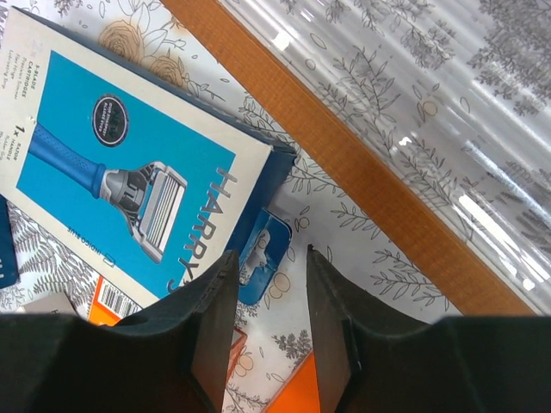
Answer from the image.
Prompt: What depth would a depth sensor at the camera report for pixel [221, 30] (millimeters)? A rough figure will do.
Response: 175

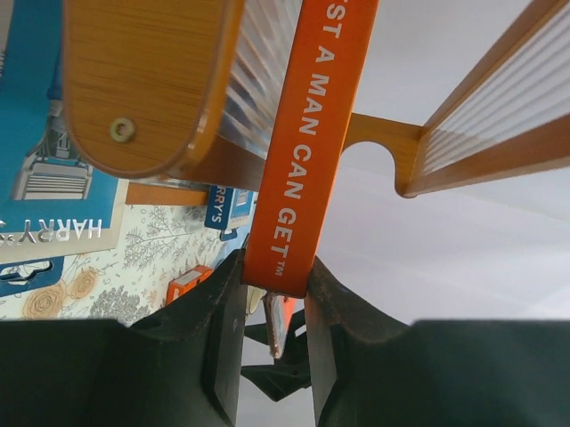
Prompt: What depth would a depth sensor at the camera report for pixel [229, 269] (millimeters)? A rough figure will do.
Response: 117

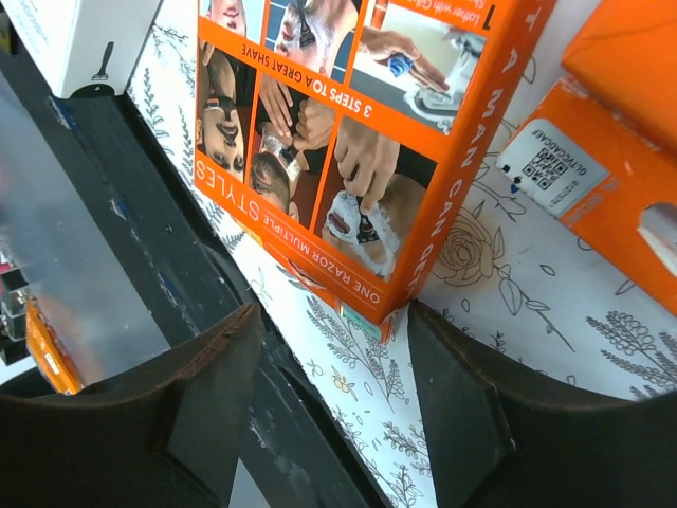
Prompt: What depth would a depth sensor at the camera report for pixel [483, 400] (millimeters)? A rough figure will do.
Response: 72

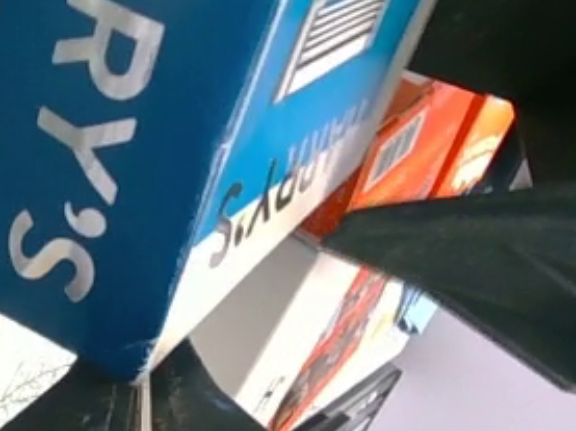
Prompt: What depth would a depth sensor at the camera report for pixel [564, 338] (millimeters)? A rough figure will do.
Response: 202

